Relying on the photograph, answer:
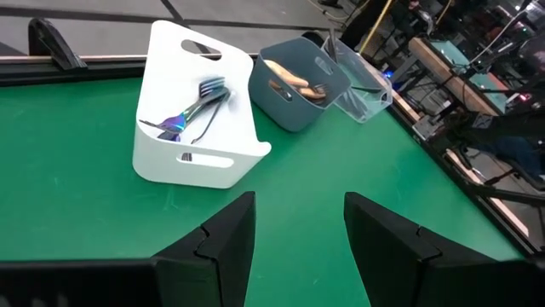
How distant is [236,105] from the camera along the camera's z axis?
0.394m

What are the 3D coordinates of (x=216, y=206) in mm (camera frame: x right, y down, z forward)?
(-69, 59, 325)

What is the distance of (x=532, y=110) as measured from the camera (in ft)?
1.802

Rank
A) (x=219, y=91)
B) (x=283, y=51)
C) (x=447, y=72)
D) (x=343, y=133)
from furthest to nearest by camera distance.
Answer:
(x=447, y=72) > (x=343, y=133) > (x=283, y=51) > (x=219, y=91)

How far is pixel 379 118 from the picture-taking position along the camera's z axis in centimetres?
71.7

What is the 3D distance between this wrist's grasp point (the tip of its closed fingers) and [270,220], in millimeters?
252

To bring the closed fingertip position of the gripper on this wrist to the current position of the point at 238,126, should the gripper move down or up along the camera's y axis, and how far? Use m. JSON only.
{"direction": "up", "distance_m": 0.058}

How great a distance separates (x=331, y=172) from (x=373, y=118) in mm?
298

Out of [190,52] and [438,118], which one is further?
[438,118]

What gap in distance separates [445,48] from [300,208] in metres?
2.406

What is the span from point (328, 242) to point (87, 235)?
0.918 feet

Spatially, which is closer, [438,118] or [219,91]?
[219,91]

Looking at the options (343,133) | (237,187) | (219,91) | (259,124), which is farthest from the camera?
(343,133)

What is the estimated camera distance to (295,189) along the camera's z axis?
40.9 centimetres

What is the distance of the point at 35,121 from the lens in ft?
0.910

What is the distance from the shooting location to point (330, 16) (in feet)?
13.402

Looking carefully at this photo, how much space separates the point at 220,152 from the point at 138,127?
2.99 inches

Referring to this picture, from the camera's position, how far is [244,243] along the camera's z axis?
0.274 ft

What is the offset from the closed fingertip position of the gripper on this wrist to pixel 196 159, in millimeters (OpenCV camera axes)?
(-91, -15, 172)

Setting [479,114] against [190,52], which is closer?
[190,52]

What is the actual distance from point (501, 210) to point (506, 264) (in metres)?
0.914

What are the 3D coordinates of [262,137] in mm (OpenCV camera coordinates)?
(-20, -30, 442)

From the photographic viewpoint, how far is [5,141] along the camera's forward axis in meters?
0.253

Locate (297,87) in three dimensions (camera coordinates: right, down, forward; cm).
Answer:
(4.0, -12.3, 49.4)

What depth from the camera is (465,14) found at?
3.660m

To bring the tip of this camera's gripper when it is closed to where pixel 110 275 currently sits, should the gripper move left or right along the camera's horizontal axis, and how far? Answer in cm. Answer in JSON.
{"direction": "left", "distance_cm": 3.1}

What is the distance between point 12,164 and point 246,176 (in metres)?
0.238
